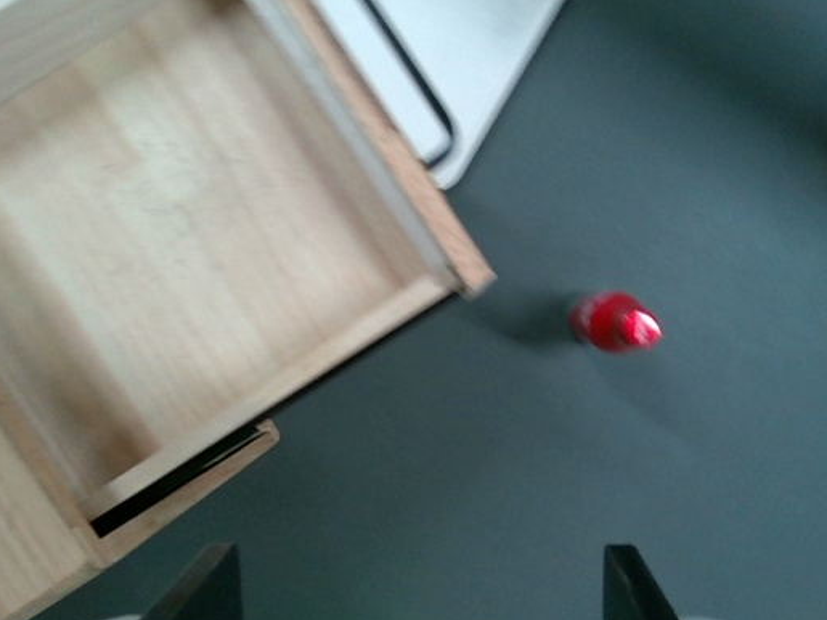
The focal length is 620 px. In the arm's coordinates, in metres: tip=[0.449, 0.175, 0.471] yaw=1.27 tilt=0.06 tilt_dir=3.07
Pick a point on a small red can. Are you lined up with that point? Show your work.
Small red can: at (612, 320)
Going straight down, the gripper lands at: (454, 363)
Gap right in the image ≈ 0.126 m
Gap up in the image ≈ 0.047 m
Image right, in the arm's axes = (cos(yaw), sin(yaw)) = (cos(1.27), sin(1.27)) = (0.296, 0.955)
Image up, in the arm's axes = (-sin(yaw), cos(yaw)) = (-0.955, 0.296)
Move = gap right * image right + gap up * image up = 0.126 * (0.296, 0.955) + 0.047 * (-0.955, 0.296) = (-0.008, 0.134) m
New position = tip + move = (0.449, 0.175) + (-0.008, 0.134) = (0.441, 0.309) m
Length of the move = sqrt((-0.008)^2 + 0.134^2) = 0.134 m
Lined up (within 0.02 m)? 0.134 >= 0.02, so no
